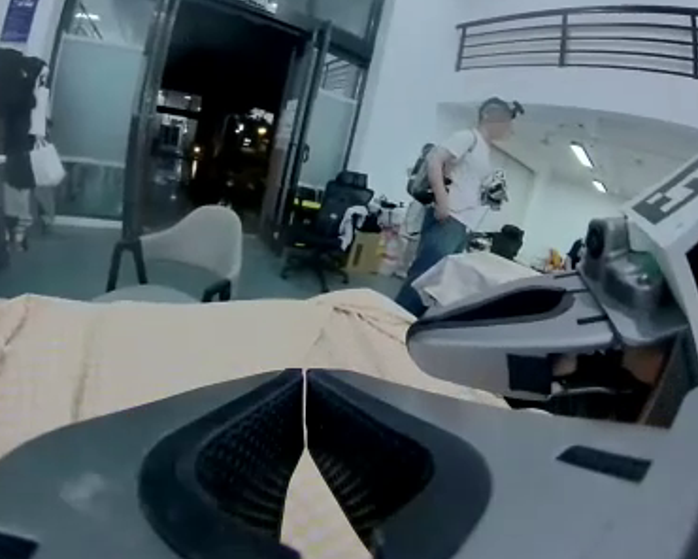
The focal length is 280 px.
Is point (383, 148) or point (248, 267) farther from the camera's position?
point (383, 148)

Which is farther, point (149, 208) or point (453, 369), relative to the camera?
point (149, 208)

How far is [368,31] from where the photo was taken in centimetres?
282.9

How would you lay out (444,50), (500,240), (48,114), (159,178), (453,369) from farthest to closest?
(500,240) > (444,50) > (159,178) > (48,114) > (453,369)

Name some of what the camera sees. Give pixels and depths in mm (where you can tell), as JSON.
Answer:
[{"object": "tablecloth", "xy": [319, 541]}, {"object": "white chair", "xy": [183, 248], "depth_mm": 1039}]

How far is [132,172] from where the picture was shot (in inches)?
71.13

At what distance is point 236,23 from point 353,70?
1559 mm

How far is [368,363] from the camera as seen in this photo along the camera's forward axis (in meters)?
0.515

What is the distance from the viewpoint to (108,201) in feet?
7.076

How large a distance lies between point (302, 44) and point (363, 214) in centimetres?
207.1

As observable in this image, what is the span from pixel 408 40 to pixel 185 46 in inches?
104.87

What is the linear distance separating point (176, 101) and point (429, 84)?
3186 millimetres

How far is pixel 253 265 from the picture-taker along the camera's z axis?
253.5 cm

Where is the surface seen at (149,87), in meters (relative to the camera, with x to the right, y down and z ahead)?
(-1.519, -1.467, 1.555)

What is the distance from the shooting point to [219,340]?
442 millimetres

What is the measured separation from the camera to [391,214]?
320.9 centimetres

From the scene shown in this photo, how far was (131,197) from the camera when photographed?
1883 mm

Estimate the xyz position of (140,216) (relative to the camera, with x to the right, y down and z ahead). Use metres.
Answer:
(-1.842, -0.518, 2.069)
